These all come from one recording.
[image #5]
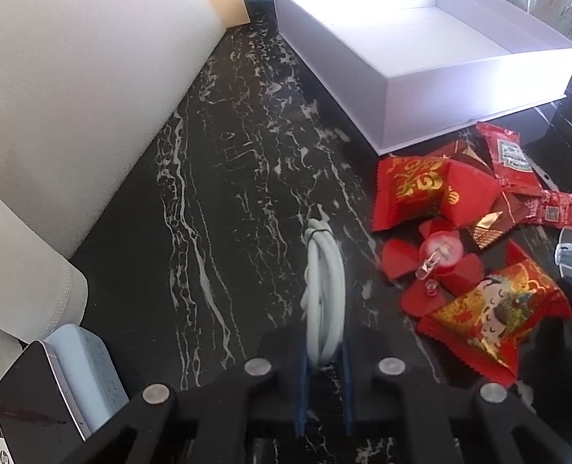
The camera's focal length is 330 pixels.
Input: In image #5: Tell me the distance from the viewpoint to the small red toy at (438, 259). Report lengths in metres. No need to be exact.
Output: 0.13 meters
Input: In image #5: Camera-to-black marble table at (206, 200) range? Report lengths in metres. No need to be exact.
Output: 0.21 meters
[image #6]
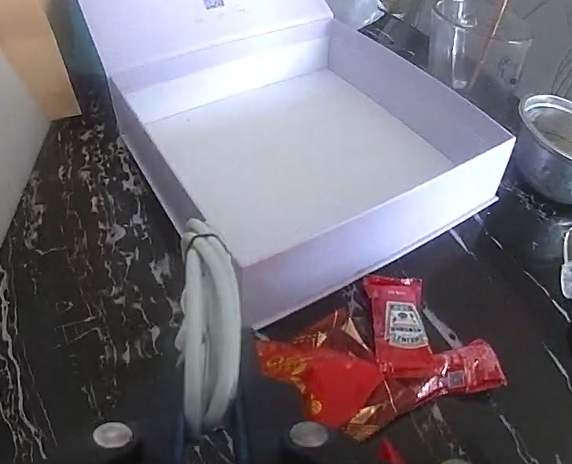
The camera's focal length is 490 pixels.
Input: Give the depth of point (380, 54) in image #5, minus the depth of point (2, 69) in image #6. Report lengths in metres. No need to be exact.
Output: -0.06 meters
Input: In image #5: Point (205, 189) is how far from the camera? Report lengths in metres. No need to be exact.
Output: 0.21 meters
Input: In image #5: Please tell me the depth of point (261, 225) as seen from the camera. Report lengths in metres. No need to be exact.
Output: 0.19 meters
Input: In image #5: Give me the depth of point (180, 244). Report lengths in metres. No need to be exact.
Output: 0.19 meters
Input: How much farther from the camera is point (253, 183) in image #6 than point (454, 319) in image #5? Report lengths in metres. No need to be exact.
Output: 0.23 meters
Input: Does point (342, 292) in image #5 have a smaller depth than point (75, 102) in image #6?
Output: yep
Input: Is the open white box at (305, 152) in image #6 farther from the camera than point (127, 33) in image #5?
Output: yep
